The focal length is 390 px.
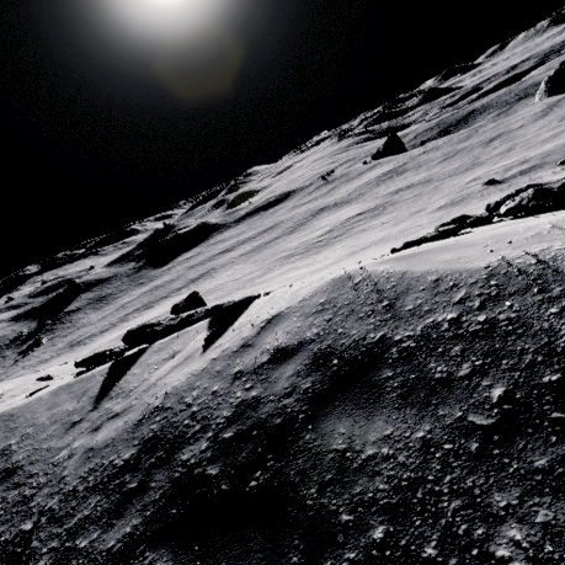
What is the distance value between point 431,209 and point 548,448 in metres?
42.0

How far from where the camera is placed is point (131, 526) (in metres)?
4.10

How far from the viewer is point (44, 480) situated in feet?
20.0

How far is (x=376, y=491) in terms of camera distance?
119 inches

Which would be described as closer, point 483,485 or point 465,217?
point 483,485

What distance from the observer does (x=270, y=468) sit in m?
3.72

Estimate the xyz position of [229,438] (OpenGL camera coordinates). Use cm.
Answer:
(-58, -168, -436)

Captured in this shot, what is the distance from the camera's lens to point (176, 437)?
495 centimetres

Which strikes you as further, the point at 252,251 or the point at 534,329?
the point at 252,251

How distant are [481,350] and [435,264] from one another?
1.69 meters

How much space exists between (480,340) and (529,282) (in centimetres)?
81

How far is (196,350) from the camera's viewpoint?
7581 mm

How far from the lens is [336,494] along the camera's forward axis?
3165 millimetres

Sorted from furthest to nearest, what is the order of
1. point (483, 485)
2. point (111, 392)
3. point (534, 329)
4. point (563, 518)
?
point (111, 392)
point (534, 329)
point (483, 485)
point (563, 518)

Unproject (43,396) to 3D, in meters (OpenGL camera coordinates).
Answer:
(-6.17, -2.94, -10.14)

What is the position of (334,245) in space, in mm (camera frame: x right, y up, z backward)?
(5863, 4298, -45113)

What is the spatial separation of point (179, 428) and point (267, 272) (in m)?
41.8

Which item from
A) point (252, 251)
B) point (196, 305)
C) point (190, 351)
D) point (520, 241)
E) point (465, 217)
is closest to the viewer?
point (520, 241)

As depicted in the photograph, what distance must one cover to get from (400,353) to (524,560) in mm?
1905

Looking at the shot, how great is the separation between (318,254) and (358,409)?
40.9 meters

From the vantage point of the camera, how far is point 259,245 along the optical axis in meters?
74.7

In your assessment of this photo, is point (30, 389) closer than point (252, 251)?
Yes

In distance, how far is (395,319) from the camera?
4.46 meters
